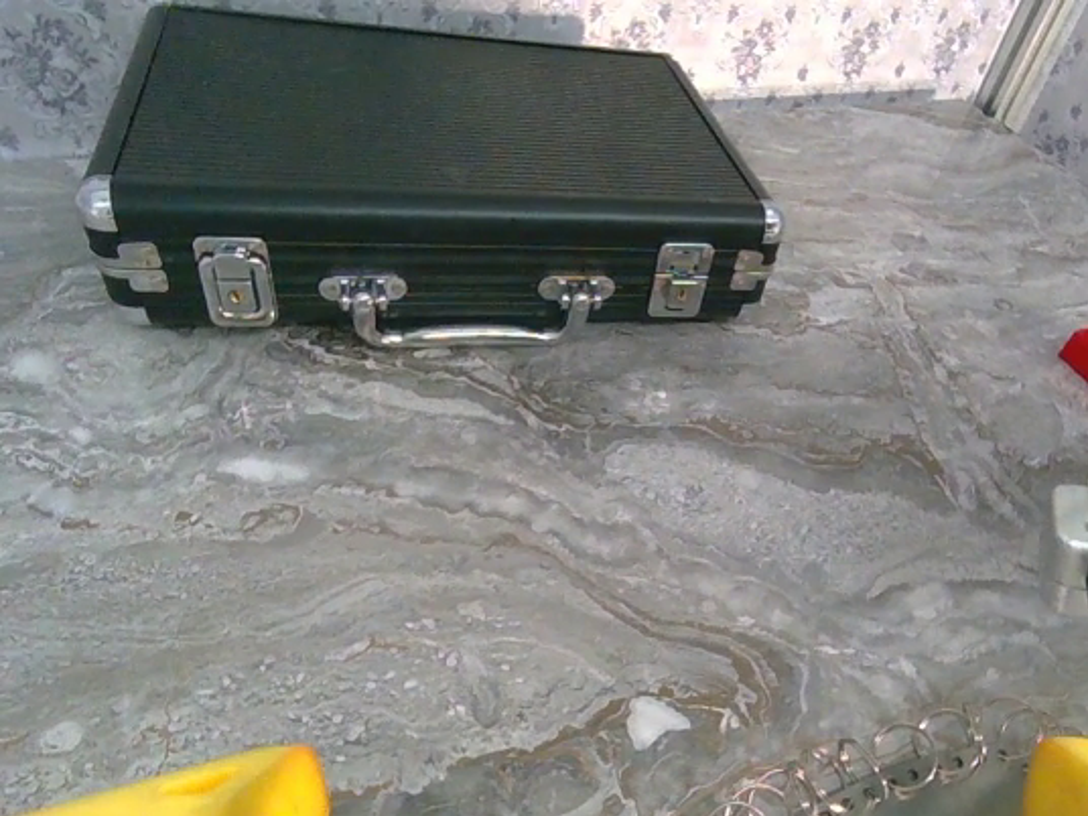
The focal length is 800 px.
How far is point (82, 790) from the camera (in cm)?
22.5
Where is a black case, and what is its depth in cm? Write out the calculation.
Pixel: (409, 187)
Edges: (94, 157), (780, 226)
Apparent span = √((780 − 94)² + (226 − 157)²) = 689 px
Real span ≈ 29.0 cm
Depth = focal length × real span / apparent span = 800 × 29.0 / 689 = 33.7 cm
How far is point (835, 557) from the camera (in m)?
0.338
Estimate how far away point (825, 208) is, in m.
0.545
